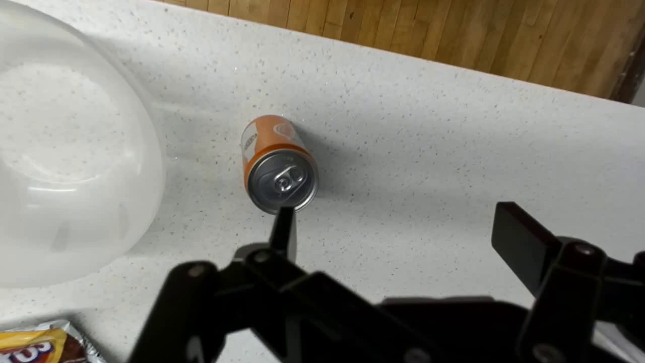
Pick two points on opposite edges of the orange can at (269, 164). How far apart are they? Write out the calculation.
Real size ≈ 5.1 cm
Edges: (244, 170), (311, 156)
Size in the image = √((311 - 244)² + (170 - 156)²) = 68 px
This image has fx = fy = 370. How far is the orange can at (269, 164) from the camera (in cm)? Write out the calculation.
Depth = focal length × real size / size in the image = 370 × 5.1 / 68 = 27.7 cm
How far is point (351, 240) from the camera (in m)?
0.437
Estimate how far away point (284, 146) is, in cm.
26.8
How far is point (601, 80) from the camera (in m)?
1.447
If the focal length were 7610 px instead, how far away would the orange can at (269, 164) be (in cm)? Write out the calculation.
Depth = focal length × real size / size in the image = 7610 × 5.1 / 68 = 570.8 cm
